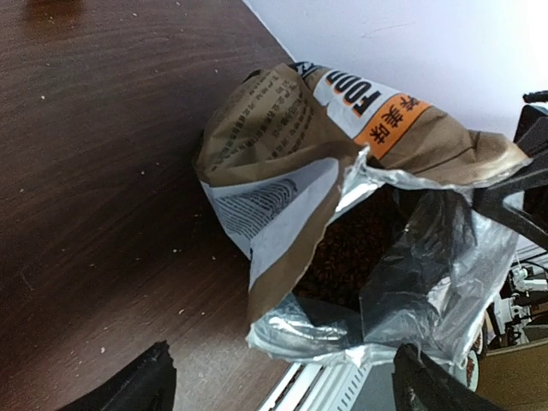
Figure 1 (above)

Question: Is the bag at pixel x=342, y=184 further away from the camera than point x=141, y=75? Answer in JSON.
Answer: {"answer": false}

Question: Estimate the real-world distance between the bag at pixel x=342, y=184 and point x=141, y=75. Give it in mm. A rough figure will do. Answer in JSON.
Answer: {"answer_mm": 338}

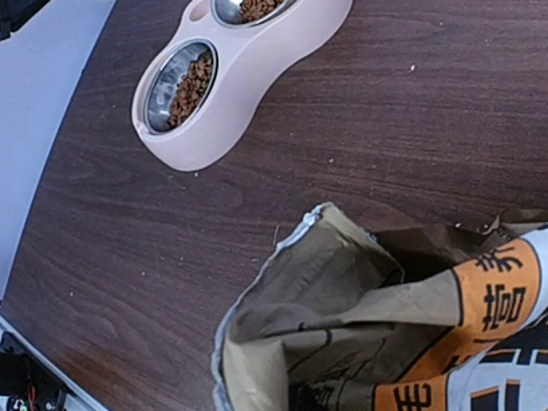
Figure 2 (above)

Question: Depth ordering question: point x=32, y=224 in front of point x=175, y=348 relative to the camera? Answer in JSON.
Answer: {"answer": false}

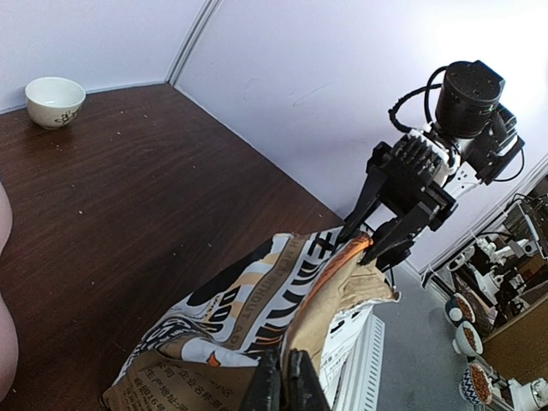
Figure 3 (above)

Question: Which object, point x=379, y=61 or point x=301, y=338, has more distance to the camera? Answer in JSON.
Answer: {"answer": "point x=379, y=61"}

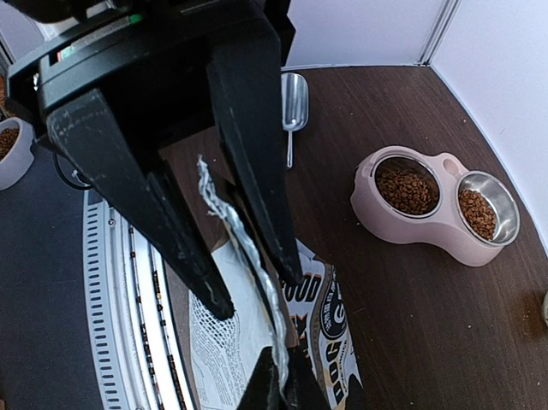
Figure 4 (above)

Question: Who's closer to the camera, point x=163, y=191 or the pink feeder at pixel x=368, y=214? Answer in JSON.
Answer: {"answer": "point x=163, y=191"}

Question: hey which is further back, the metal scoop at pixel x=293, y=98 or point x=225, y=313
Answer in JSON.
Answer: {"answer": "metal scoop at pixel x=293, y=98"}

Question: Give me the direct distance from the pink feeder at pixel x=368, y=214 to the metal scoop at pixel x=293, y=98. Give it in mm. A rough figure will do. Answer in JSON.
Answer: {"answer_mm": 228}

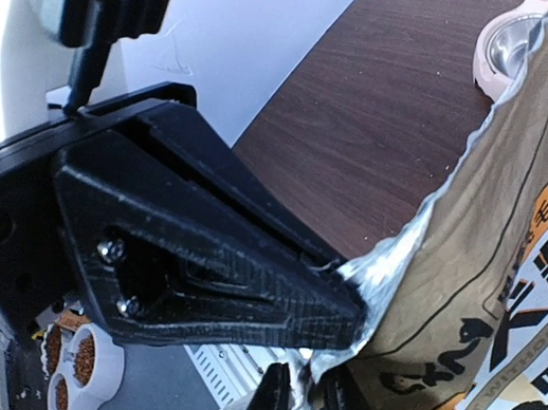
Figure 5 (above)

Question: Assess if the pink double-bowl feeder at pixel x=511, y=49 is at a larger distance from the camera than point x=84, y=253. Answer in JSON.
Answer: {"answer": true}

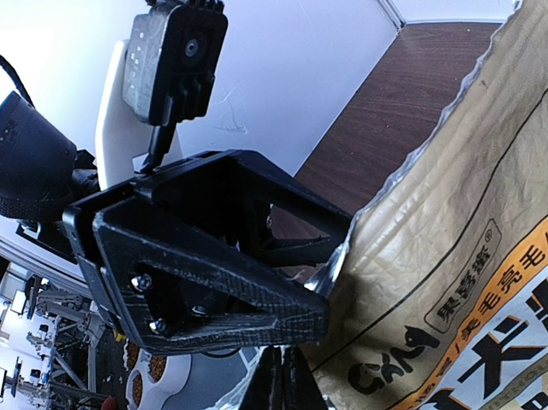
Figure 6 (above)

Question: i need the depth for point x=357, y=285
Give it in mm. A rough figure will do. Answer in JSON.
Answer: {"answer_mm": 84}

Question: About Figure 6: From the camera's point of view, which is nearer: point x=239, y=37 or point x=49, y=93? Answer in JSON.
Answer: {"answer": "point x=49, y=93"}

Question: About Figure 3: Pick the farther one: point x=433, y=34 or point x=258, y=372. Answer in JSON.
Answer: {"answer": "point x=433, y=34"}

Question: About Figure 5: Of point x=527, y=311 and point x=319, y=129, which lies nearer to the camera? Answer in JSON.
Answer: {"answer": "point x=527, y=311"}

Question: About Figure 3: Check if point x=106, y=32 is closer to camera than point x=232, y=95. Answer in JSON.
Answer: {"answer": true}

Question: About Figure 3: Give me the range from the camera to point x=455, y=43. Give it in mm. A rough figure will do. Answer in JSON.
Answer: {"answer_mm": 545}

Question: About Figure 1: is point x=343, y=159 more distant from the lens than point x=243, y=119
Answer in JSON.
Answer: {"answer": false}

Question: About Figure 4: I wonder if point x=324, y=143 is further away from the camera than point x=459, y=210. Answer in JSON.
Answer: {"answer": true}

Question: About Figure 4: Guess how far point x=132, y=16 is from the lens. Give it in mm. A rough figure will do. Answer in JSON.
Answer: {"answer_mm": 63}

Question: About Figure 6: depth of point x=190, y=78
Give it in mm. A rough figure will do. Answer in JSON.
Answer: {"answer_mm": 110}

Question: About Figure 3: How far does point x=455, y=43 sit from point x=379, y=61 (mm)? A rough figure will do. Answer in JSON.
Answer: {"answer_mm": 212}

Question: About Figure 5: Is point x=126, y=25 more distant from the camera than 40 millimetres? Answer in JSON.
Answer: {"answer": true}

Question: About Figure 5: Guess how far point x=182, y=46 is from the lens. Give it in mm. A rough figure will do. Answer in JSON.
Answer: {"answer_mm": 557}

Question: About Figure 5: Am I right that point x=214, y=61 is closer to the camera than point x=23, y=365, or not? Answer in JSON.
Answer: {"answer": true}

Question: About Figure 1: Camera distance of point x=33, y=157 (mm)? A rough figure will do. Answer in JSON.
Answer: {"answer_mm": 204}

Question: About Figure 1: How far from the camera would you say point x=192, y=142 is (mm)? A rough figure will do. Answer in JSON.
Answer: {"answer_mm": 337}

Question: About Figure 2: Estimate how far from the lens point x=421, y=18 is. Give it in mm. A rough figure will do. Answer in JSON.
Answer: {"answer_mm": 393}

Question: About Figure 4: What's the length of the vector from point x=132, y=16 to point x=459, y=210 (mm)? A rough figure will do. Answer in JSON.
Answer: {"answer_mm": 453}

